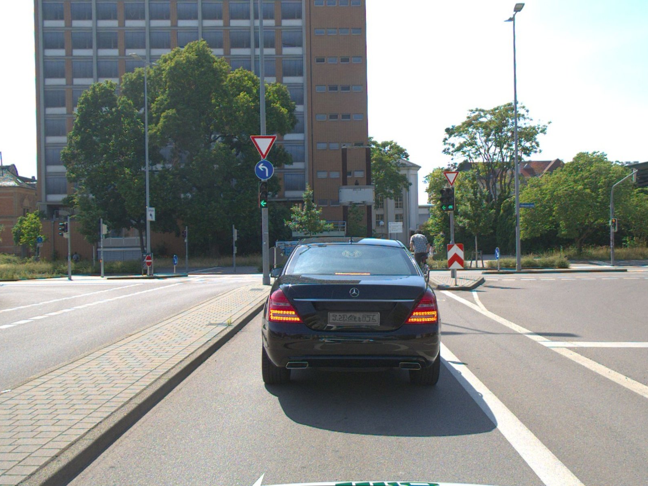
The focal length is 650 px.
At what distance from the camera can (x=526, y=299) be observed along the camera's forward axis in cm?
1667

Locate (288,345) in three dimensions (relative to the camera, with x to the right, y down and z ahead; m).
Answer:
(-0.32, 0.89, 5.97)

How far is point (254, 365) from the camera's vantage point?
799cm

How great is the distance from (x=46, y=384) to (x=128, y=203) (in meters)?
51.5

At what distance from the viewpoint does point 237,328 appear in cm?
1072

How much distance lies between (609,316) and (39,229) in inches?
2622

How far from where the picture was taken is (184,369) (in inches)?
282

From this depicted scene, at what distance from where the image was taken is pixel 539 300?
16.6 metres

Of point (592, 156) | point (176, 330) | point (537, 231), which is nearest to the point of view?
point (176, 330)

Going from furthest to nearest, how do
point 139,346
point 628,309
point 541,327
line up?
1. point 628,309
2. point 541,327
3. point 139,346

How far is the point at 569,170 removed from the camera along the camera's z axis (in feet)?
169

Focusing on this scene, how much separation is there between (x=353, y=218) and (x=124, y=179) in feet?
86.5

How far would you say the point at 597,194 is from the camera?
4824cm

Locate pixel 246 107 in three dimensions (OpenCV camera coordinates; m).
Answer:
(-7.00, -11.66, 59.49)

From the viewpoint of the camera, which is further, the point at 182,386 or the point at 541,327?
the point at 541,327

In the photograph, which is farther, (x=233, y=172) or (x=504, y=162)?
(x=504, y=162)

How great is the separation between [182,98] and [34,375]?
54.4 metres

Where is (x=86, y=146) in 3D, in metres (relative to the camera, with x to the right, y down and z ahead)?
(-20.86, -8.03, 58.30)

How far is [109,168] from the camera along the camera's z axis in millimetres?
57023

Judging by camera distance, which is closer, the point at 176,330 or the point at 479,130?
the point at 176,330

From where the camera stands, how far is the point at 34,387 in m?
6.32

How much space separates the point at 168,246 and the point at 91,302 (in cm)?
5722

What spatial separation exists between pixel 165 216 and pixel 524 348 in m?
52.3
